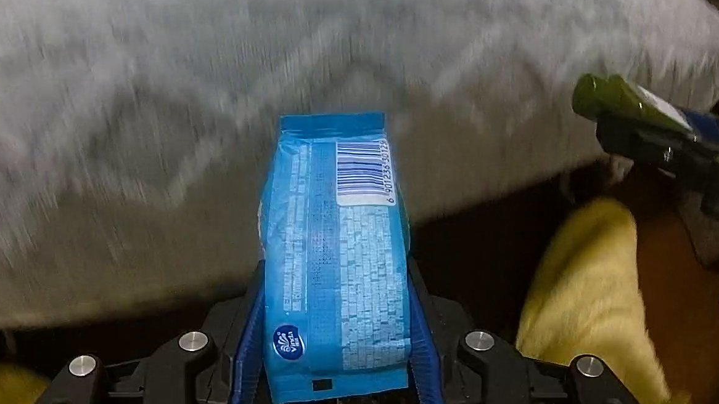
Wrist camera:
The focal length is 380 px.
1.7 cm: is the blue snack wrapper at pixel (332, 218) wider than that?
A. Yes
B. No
A.
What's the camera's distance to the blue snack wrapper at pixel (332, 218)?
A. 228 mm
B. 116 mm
B.
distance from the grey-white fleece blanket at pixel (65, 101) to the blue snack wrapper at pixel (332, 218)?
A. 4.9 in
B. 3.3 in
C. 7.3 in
A.
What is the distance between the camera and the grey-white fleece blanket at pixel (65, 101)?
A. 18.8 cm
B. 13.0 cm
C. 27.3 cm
B.
